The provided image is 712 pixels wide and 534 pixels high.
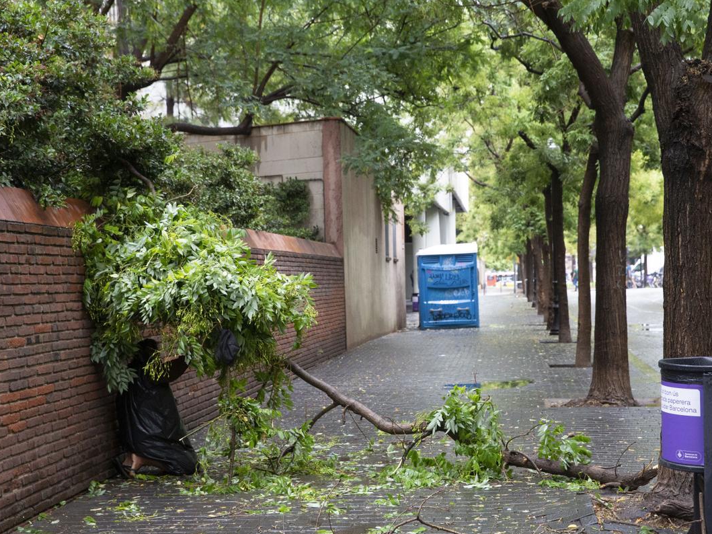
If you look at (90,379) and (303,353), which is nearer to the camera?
(90,379)

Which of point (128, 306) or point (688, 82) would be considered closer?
point (688, 82)

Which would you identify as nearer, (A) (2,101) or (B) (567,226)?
(A) (2,101)

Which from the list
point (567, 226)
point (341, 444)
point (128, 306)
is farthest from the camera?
point (567, 226)

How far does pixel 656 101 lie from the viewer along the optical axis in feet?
20.3

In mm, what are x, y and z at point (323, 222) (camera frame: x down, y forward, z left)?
(-1011, 19147, 740)

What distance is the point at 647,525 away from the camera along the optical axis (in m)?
5.57

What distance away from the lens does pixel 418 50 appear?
17120 millimetres

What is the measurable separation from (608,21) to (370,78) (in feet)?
33.7

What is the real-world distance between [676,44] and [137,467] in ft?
18.6

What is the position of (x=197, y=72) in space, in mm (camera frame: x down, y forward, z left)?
(-3727, 16020, 3037)

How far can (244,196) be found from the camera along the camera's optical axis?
46.8 feet

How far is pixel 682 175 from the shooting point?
581cm

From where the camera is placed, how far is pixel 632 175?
1189 inches

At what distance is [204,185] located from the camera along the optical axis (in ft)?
45.0

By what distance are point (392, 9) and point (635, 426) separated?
33.1ft

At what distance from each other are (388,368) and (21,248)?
9.92 meters

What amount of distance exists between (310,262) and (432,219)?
80.5 ft

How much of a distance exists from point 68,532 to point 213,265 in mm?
2291

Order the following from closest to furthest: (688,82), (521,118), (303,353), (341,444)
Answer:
(688,82), (341,444), (303,353), (521,118)

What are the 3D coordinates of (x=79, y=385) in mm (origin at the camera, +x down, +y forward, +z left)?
(992, 7013, 2309)

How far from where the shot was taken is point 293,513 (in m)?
6.13

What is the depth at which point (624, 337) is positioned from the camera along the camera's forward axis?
1054cm
